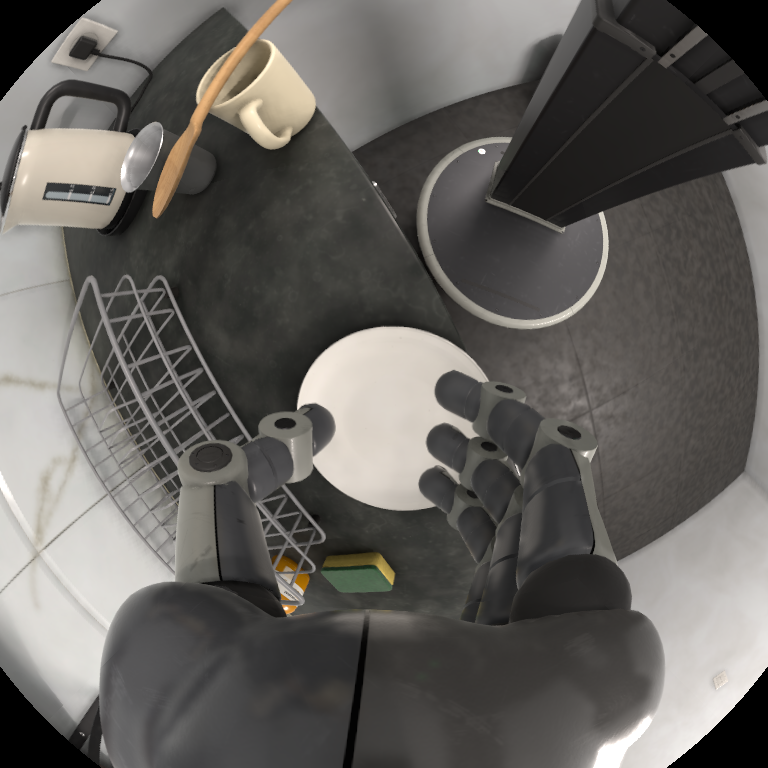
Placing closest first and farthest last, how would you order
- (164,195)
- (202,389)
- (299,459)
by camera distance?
(299,459) < (164,195) < (202,389)

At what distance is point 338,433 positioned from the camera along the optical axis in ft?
0.962

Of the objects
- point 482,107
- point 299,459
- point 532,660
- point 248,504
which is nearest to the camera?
point 532,660

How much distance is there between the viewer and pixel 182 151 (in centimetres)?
13.3

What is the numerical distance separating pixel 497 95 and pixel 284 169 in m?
1.174

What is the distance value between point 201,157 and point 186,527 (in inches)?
13.37

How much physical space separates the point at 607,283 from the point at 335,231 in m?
1.142

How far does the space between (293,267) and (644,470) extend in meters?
1.796

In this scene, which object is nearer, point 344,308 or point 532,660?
point 532,660

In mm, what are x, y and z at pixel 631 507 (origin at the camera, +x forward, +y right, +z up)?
(1135, 1460, -728)

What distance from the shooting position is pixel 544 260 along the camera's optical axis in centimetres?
66.6

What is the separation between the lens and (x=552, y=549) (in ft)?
0.141

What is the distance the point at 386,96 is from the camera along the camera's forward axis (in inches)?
23.05

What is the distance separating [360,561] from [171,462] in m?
0.361

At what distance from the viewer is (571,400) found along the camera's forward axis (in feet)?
3.381

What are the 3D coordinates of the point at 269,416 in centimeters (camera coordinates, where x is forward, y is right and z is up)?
(13.2, -5.6, -1.6)

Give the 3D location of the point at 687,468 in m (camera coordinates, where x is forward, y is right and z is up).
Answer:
(0.984, 1.847, -0.514)

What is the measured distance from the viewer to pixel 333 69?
0.399m

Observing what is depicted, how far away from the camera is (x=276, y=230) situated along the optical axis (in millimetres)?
241

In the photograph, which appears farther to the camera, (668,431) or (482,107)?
(668,431)

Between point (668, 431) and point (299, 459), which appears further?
point (668, 431)

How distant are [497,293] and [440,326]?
1.909ft

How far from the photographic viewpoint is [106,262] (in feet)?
0.957
